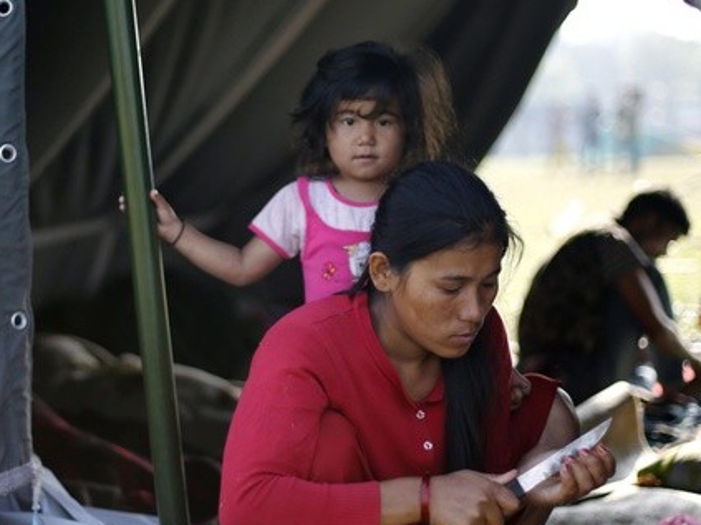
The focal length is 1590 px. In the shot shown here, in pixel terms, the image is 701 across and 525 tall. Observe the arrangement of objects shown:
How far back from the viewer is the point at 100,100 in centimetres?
476

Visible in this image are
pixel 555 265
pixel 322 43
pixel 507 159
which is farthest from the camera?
pixel 507 159

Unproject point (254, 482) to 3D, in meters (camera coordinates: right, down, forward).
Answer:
(-0.17, 0.40, 2.85)

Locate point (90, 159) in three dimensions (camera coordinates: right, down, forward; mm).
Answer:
(-809, -320, 4908)

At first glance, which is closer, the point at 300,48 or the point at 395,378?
the point at 395,378

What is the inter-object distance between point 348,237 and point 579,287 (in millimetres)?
2136

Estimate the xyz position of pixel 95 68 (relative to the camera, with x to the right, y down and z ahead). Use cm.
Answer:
(-76, -58, 468)

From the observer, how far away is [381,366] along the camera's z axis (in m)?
3.01

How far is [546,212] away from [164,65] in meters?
14.1

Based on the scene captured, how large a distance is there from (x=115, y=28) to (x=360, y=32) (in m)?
1.85

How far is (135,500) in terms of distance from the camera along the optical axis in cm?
461

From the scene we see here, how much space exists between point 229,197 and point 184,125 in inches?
10.8

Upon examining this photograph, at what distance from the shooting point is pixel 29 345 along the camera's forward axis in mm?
3323

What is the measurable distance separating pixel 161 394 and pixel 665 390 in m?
3.20

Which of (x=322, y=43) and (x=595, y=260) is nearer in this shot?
(x=322, y=43)

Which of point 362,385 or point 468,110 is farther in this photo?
point 468,110

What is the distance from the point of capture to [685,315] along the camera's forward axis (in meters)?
10.6

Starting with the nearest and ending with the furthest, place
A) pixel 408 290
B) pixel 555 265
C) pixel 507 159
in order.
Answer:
pixel 408 290 → pixel 555 265 → pixel 507 159

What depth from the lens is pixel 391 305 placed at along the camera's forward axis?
10.00ft

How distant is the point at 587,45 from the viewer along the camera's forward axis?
65497 mm

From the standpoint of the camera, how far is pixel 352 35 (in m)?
5.00

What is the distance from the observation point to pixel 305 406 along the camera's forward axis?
2.92 m

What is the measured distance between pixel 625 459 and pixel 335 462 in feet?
8.11
